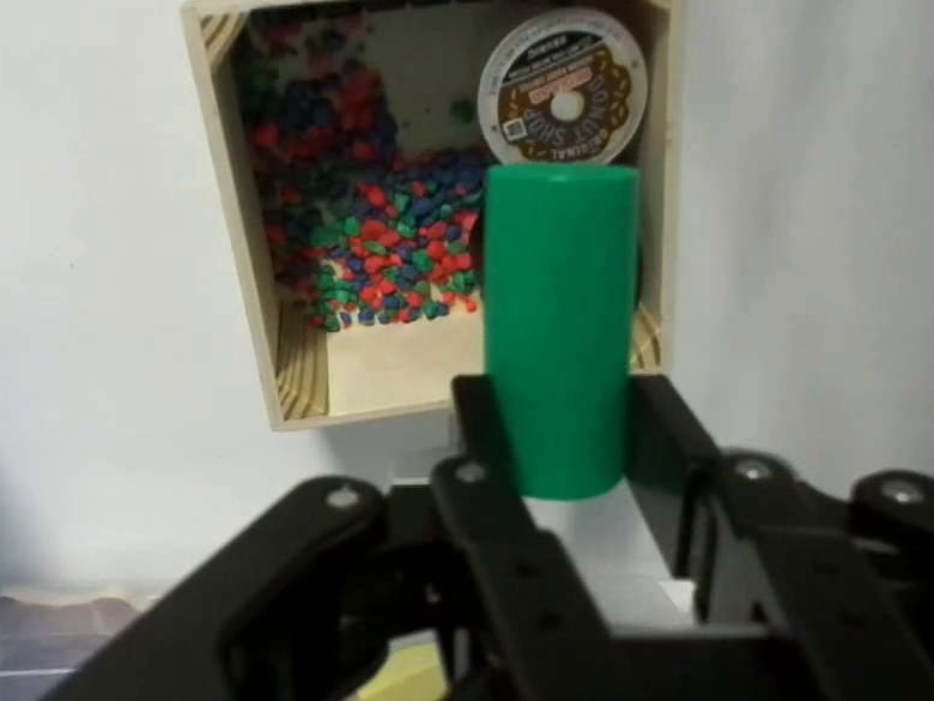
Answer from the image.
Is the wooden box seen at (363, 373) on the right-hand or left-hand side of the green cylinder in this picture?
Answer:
left
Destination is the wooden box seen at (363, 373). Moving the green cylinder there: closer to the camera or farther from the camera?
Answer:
farther
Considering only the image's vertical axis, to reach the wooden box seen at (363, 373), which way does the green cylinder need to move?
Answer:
down
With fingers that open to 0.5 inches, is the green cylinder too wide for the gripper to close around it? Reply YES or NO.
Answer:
YES
